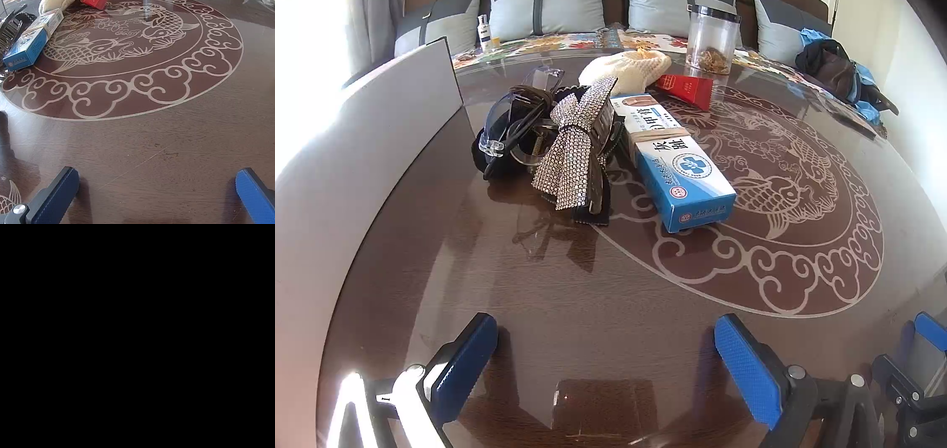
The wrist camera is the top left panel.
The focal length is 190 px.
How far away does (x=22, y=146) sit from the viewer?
0.136 metres

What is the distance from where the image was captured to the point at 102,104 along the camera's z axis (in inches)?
6.14

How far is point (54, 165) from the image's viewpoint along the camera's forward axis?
125mm

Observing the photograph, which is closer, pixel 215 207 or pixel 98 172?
pixel 215 207

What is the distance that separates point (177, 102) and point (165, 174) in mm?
61

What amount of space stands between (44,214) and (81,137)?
74mm

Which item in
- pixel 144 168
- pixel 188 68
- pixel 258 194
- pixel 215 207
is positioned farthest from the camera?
pixel 188 68

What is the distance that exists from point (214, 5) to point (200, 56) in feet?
0.614

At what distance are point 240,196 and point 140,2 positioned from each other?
1.084 feet

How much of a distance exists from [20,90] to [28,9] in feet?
1.194

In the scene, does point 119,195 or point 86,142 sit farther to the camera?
point 86,142

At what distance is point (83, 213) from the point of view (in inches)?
4.07

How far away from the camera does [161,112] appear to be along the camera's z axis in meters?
0.146

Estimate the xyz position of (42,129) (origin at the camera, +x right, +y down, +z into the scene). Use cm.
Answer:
(-8.3, 1.4, 14.5)

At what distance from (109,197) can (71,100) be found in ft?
0.307

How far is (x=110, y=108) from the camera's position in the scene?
15.2cm

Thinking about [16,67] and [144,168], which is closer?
[144,168]

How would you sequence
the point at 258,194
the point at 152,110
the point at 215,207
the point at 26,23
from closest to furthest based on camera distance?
1. the point at 258,194
2. the point at 215,207
3. the point at 152,110
4. the point at 26,23

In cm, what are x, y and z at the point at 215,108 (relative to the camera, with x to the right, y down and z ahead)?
(6.4, -0.3, 14.4)

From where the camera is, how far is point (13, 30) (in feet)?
0.713

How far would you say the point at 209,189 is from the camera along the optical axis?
10.6 cm

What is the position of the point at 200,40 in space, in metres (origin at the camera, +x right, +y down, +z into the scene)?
(0.075, -0.087, 0.206)

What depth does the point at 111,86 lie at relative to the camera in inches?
6.59
